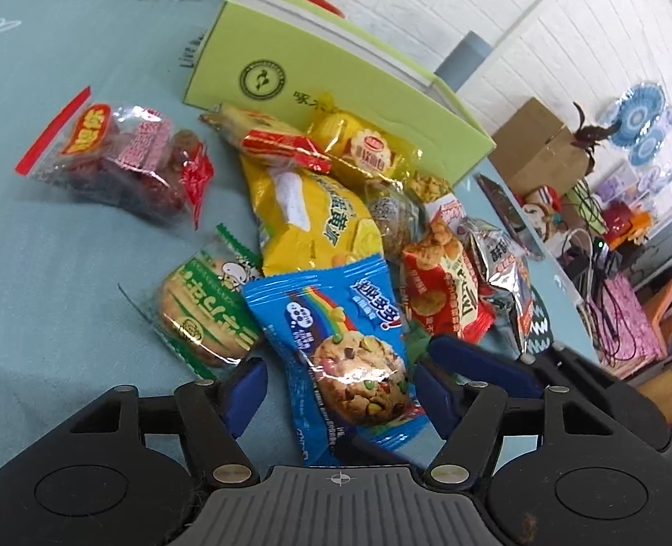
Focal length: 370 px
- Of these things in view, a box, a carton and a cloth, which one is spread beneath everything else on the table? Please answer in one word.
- Cloth
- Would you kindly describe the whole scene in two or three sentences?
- A black gripper reaches over a table with a blue-green covering, where a group of wrapped snacks in blue, green, yellow, red and silver packaging lies in front of a light green box. A clear packet with red trim sits apart on the left. In the background there is a white brick-patterned wall, a brown cardboard box and a clutter of colorful items and cables.
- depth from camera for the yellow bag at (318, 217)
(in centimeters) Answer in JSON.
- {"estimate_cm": 20.6}
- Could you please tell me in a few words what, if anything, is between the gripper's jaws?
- A blue cookie packet
